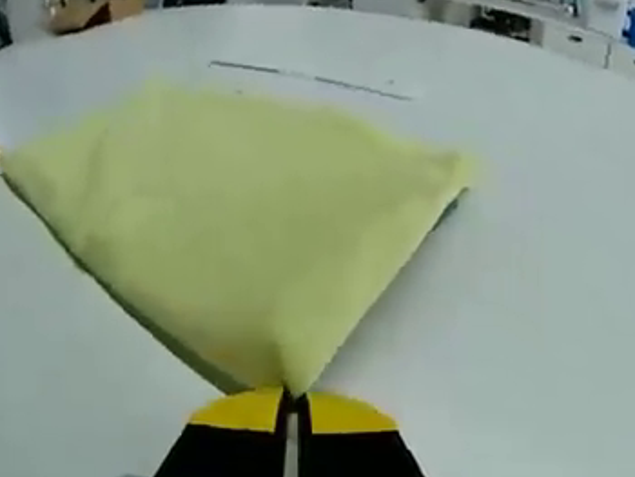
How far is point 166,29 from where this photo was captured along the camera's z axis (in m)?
0.762

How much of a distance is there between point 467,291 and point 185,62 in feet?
1.614

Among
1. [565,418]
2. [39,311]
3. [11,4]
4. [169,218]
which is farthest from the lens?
[11,4]

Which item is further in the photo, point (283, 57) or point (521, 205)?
point (283, 57)

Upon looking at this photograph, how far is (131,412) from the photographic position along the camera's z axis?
0.392 ft

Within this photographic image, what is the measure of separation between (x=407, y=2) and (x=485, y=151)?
2.083m

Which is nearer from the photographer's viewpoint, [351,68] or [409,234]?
[409,234]

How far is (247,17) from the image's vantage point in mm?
835

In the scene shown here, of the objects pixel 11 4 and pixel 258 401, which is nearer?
pixel 258 401

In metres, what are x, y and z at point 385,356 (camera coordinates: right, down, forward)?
(0.028, 0.047, 0.148)

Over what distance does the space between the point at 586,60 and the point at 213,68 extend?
2.021m

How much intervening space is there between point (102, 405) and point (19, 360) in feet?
0.167

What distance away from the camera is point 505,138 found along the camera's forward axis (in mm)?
304

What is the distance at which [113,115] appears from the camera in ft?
1.016

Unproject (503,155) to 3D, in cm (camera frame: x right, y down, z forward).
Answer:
(15.1, -6.4, 27.9)

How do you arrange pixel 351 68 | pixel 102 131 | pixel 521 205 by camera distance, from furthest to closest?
1. pixel 351 68
2. pixel 102 131
3. pixel 521 205

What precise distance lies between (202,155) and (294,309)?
144mm

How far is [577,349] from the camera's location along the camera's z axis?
0.144m

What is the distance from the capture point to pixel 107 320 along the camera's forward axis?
0.493 feet

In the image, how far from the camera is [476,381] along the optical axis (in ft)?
0.451

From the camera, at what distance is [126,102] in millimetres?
333

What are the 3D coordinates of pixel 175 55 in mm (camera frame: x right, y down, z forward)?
(-223, -290, 530)

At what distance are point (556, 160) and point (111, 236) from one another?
0.333 meters
